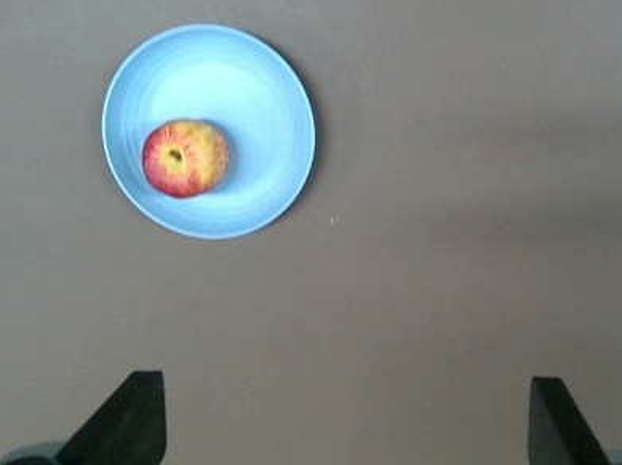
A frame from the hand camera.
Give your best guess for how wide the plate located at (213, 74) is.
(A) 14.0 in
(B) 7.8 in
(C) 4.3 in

B

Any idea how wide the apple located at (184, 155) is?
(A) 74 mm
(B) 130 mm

A

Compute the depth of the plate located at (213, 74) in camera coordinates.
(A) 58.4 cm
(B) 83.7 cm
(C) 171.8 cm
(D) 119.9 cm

A

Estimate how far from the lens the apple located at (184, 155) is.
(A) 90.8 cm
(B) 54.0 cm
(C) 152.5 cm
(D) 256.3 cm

B

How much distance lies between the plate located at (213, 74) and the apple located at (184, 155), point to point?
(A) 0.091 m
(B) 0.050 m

A

